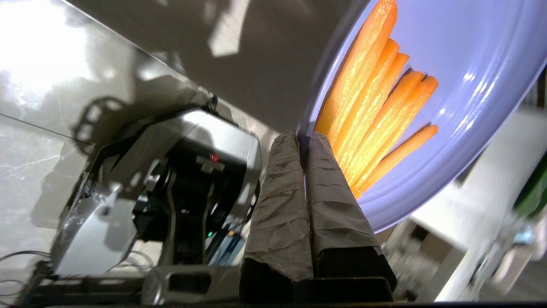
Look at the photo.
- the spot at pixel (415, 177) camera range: 237 millimeters
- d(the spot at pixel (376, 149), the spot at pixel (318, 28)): 109 millimeters
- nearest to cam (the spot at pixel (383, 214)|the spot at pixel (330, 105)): The spot at pixel (330, 105)
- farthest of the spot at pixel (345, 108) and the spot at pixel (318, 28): The spot at pixel (318, 28)
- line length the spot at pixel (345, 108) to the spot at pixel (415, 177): 129 millimeters
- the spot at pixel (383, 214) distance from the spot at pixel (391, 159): 50 millimeters
